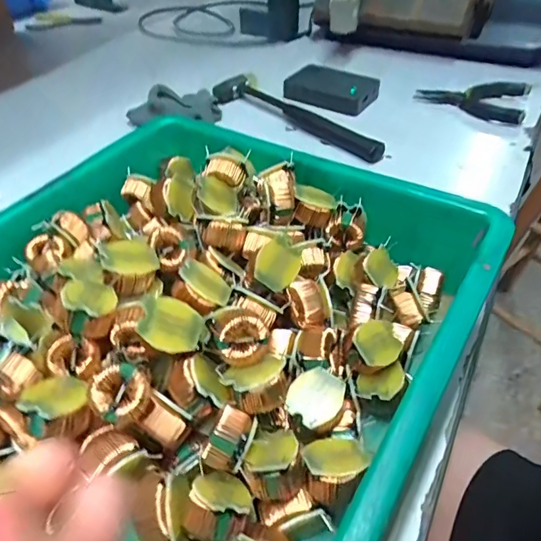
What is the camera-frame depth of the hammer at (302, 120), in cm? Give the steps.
Opposite edges: (217, 84), (385, 149)
True span across the line of sight ≈ 20.7 cm
Apparent span = √((385 - 217)² + (149 - 84)²) = 180 px
Focal length ≈ 460 px
Distance = focal length × true span / apparent span = 460 × 20.7 / 180 = 52.9 cm
